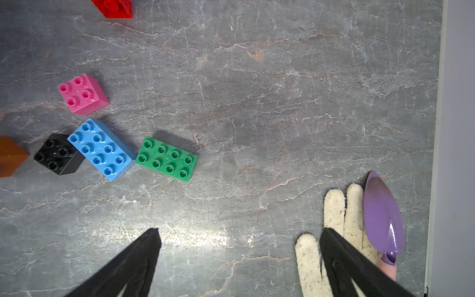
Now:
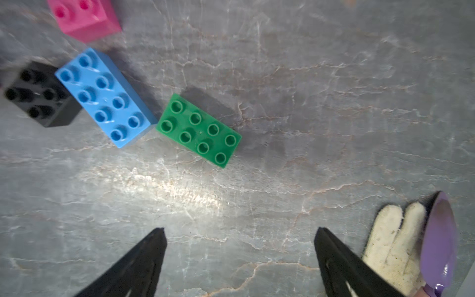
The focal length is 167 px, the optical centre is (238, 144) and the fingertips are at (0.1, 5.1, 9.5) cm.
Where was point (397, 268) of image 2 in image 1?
[356, 245]
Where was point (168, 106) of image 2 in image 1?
[142, 145]
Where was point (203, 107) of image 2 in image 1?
[169, 142]
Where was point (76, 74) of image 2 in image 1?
[80, 136]
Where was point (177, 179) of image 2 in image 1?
[157, 198]
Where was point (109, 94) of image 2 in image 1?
[102, 145]
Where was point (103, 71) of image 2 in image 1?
[98, 131]
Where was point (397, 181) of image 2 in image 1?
[332, 169]
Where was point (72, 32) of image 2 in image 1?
[77, 111]
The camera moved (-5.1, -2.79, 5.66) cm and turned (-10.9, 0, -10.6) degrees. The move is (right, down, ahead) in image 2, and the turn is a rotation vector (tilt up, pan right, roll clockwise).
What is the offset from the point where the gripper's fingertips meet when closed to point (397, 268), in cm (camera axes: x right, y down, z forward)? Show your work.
Same point in image 1: (356, 245)
Lens distortion: small
Without the rotation = (356, 245) rotated by (10.9, 0, 10.6) degrees = (329, 223)
Shift in x = 329 − 397 = -68 px
Pixels from centre = 329 − 238 = 91 px
Depth = (focal length × move right − pixels from centre × move ahead) / shift = (167 × (-5.1) − 91 × 5.66) / (-68) = (-851.7 − 515.06) / (-68) = -1366.76 / (-68) = 20.1 cm
Right of the camera ≈ 19.2 cm
Down from the camera ≈ 14.1 cm
From the fingertips = (right, down, depth) − fingertips = (19.2, 14.1, 20.1) − (0.1, 5.1, 9.5) = (19.1, 9.0, 10.6) cm
Between the fingers? no
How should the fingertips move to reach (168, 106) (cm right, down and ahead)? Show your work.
Same point in image 1: (142, 145)
Lens distortion: small
Without the rotation = (142, 145) rotated by (10.9, 0, 10.6) degrees = (144, 95)
Shift in x = 144 − 168 = -24 px
Pixels from centre = 144 − 238 = -94 px
Depth = (focal length × move right − pixels from centre × move ahead) / shift = (167 × (-5.1) − (-94) × 5.66) / (-24) = (-851.7 − (-532.04)) / (-24) = -319.66 / (-24) = 13.3 cm
Right of the camera ≈ -5.6 cm
Down from the camera ≈ -2.8 cm
From the fingertips = (right, down, depth) − fingertips = (-5.6, -2.8, 13.3) − (0.1, 5.1, 9.5) = (-5.7, -7.9, 3.8) cm
Between the fingers? no
